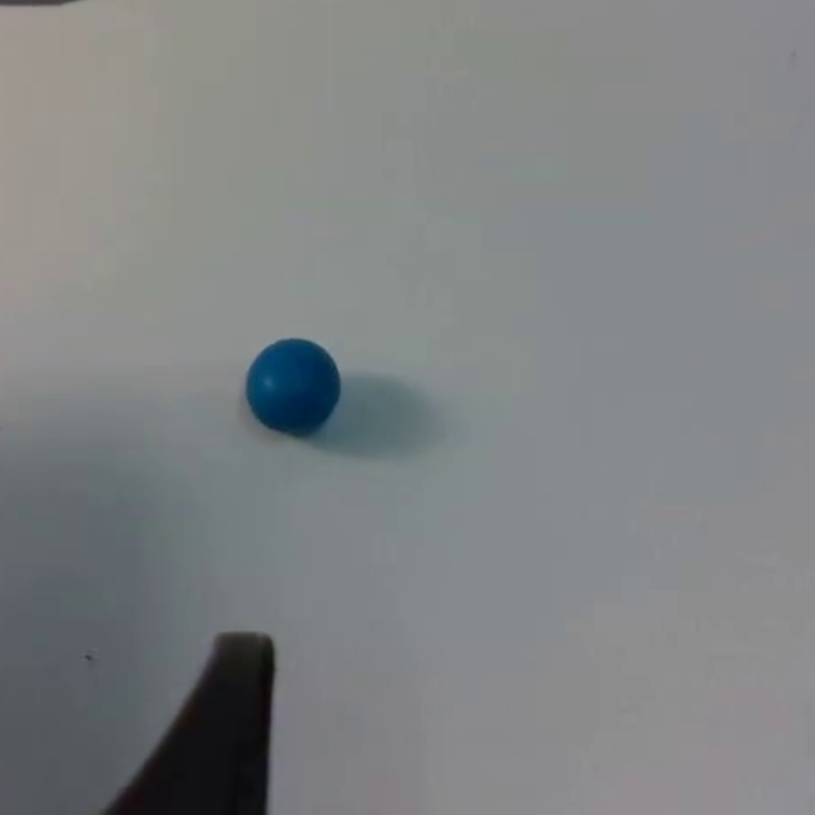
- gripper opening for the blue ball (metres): 0.042
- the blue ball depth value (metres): 0.469
